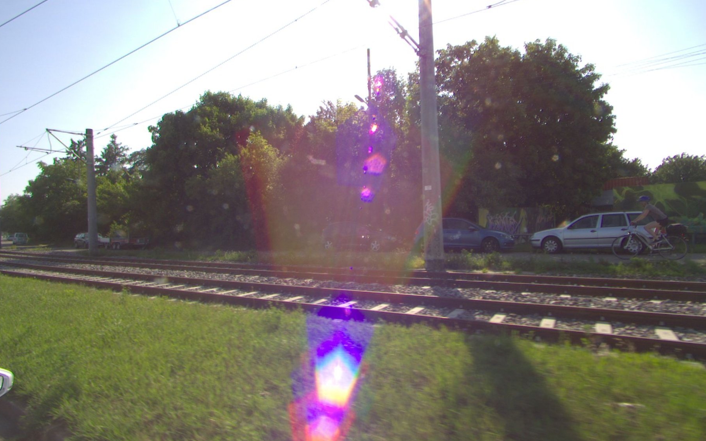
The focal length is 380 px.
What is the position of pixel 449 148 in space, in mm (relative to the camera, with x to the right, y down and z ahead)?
(5405, -3855, 21492)

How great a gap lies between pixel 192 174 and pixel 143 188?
12.9ft

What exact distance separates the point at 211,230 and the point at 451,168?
17035 mm

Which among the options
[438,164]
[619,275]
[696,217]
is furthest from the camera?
[696,217]

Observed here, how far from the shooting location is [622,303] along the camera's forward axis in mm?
6042

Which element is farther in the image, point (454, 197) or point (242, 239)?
point (242, 239)

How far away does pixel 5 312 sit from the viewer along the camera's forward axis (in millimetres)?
5654

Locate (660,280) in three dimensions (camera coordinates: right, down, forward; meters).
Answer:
(6.45, 1.21, 8.04)

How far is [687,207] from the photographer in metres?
19.8

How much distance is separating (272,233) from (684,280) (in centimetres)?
1983

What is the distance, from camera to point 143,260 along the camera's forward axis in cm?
1752

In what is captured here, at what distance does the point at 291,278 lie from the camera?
33.4 feet

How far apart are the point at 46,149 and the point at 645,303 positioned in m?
27.0

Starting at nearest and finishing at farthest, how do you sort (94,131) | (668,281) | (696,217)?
(668,281)
(696,217)
(94,131)

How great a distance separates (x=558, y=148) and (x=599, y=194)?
18.1 ft

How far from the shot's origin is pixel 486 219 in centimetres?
2286

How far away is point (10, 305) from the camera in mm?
6064

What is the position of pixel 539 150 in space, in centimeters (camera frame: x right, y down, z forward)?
(1226, -440, 2526)

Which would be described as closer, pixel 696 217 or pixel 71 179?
pixel 696 217

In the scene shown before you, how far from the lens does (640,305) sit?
5.70 meters

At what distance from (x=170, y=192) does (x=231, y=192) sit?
11144mm

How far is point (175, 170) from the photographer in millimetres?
28488

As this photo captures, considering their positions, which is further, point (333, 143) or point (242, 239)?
point (242, 239)
